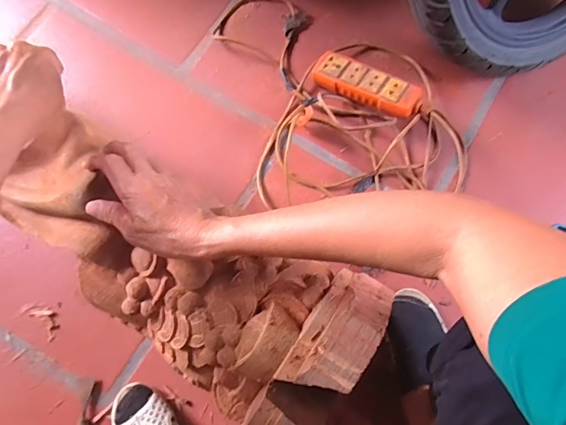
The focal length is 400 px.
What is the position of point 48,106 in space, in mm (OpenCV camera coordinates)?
(-211, -96, 387)

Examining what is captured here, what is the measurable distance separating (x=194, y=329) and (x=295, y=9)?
0.627m

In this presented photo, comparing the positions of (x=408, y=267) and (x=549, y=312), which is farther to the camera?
(x=408, y=267)

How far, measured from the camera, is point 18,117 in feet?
1.169

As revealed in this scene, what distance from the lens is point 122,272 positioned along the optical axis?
445 millimetres

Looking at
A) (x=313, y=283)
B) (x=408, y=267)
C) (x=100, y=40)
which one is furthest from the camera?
(x=100, y=40)

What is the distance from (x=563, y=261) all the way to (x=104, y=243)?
1.324 ft

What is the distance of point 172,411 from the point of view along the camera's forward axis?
62.4 cm

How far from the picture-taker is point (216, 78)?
759 millimetres

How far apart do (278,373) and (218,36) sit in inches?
25.23

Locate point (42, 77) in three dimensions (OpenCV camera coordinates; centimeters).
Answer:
(-21.7, -12.3, 38.9)

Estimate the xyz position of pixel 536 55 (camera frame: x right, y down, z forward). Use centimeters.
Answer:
(45.0, -27.9, 67.7)

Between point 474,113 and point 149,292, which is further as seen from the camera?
point 474,113

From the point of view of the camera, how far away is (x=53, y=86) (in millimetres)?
397

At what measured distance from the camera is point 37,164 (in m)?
0.449

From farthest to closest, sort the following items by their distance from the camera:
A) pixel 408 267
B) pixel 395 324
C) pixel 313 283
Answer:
pixel 395 324
pixel 313 283
pixel 408 267

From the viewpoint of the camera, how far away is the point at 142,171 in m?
0.407

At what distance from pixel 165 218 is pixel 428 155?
1.578 ft

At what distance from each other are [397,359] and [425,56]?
21.56 inches

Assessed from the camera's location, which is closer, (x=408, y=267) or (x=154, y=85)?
(x=408, y=267)

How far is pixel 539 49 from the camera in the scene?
68.0 centimetres

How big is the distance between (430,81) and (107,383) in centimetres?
74.2

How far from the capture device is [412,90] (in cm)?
64.7
